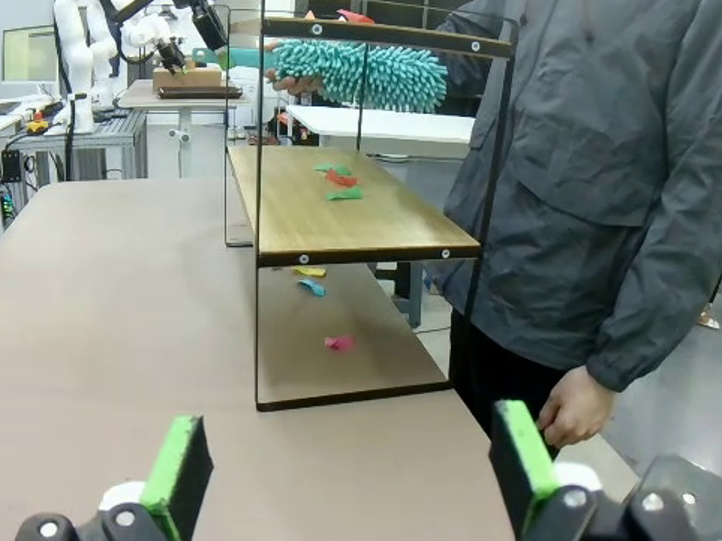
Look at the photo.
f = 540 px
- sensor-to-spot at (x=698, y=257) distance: 454 millimetres
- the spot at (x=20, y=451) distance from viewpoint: 387 millimetres
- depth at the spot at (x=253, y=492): 400 millimetres
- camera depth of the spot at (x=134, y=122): 2349 millimetres
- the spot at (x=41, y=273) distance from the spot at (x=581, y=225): 718 millimetres
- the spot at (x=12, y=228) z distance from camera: 822 millimetres
